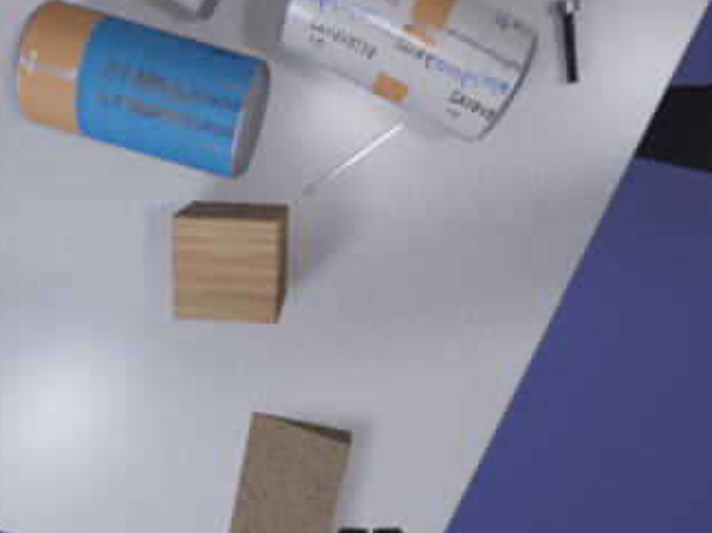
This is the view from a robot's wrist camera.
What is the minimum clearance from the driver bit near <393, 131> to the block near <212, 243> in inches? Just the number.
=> 0.4
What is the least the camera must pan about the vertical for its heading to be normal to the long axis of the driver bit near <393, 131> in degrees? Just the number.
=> 35
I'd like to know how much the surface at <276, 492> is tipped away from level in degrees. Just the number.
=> 17
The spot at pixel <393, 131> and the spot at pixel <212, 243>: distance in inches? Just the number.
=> 5.0
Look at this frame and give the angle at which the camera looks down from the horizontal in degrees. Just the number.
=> 76
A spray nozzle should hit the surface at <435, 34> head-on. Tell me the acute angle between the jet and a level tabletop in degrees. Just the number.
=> 83
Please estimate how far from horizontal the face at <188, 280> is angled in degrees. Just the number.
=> 0
